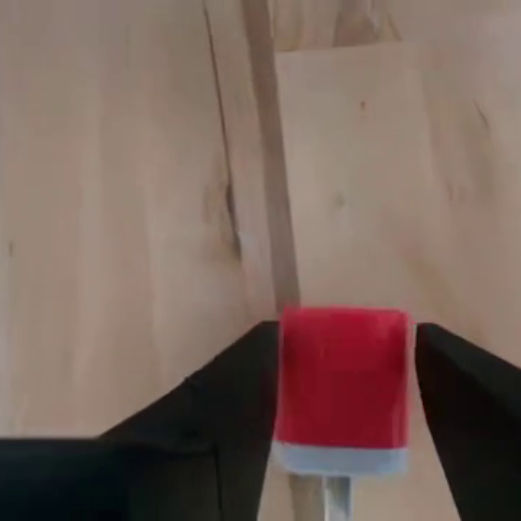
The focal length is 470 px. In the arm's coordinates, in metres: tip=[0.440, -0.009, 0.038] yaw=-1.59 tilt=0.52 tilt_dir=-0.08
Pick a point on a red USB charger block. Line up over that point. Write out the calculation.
Red USB charger block: at (340, 390)
Where the gripper would land: (353, 346)
Error right in the image ≈ -0.003 m
Error up in the image ≈ -0.010 m
Image right, in the arm's axes = (cos(yaw), sin(yaw)) = (cos(-1.59), sin(-1.59)) = (-0.019, -1.000)
Image up, in the arm's axes = (-sin(yaw), cos(yaw)) = (1.000, -0.019)
Move = error right × image right + error up × image up = -0.003 × (-0.019, -1.000) + (-0.010) × (1.000, -0.019) = (-0.010, 0.003) m
Goal = tip + move = (0.440, -0.009) + (-0.010, 0.003) = (0.430, -0.006) m
Length of the move = √((-0.010)² + 0.003²) = 0.010 m
Lined up before moving (within 0.02 m)? 0.010 < 0.02, so yes
